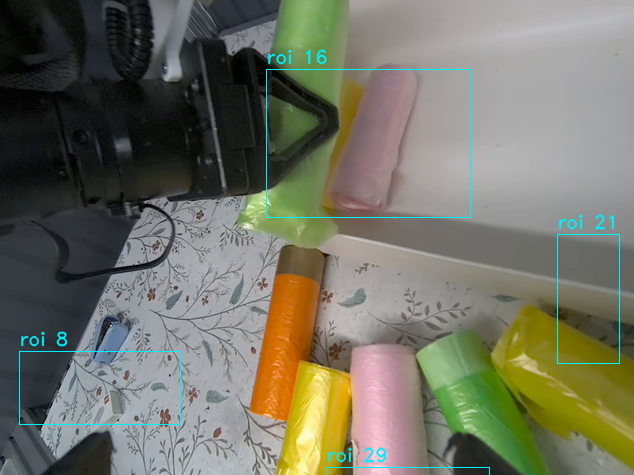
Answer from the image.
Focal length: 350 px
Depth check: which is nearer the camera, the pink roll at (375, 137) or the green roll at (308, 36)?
the green roll

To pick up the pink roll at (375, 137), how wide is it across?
4.8 cm

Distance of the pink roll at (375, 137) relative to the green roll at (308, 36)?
12.8 cm

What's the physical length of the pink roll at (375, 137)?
14.3 cm

